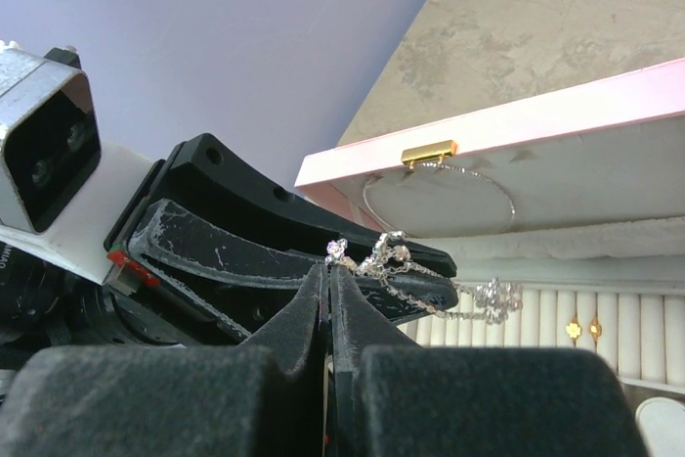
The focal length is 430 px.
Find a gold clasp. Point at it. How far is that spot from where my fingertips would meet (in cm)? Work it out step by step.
Where the fingertips would meet: pixel (329, 272), depth: about 15.0 cm
Gold clasp: pixel (431, 153), depth: about 22.9 cm
Forward = object depth - fingertip depth = 22.9 - 15.0 = 7.9 cm
Right of the fingertips: about 5.4 cm
Down from the fingertips: about -5.6 cm
Distance = sqrt(forward^2 + right^2 + down^2) = sqrt(7.9^2 + 5.4^2 + (-5.6)^2) = 11.1 cm
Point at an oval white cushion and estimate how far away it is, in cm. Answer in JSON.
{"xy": [669, 423], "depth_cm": 25.6}
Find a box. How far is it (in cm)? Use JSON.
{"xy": [552, 185], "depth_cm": 25.6}
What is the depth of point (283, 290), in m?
0.160
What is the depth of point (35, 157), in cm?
12.0
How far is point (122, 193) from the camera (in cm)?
16.1
